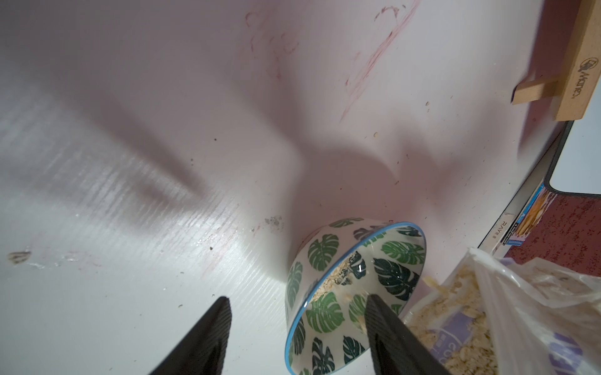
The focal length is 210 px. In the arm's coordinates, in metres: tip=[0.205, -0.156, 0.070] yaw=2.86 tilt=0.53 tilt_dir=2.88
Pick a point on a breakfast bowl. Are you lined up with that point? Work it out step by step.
Breakfast bowl: pixel (325, 256)
Where the gripper would land: (253, 230)
Error right in the image ≈ 0.027 m
Error up in the image ≈ 0.001 m
Image right, in the arm's axes = (cos(yaw), sin(yaw)) = (cos(2.86), sin(2.86)) = (-0.961, 0.278)
Image up, in the arm's axes = (-sin(yaw), cos(yaw)) = (-0.278, -0.961)
Move = error right · image right + error up · image up = 0.027 · (-0.961, 0.278) + 0.001 · (-0.278, -0.961) = (-0.026, 0.007) m
New position = tip + move = (0.205, -0.156) + (-0.026, 0.007) = (0.179, -0.149) m
Length of the move = √((-0.026)² + 0.007²) = 0.027 m
Lined up (within 0.02 m)? 0.027 ≥ 0.02, so no
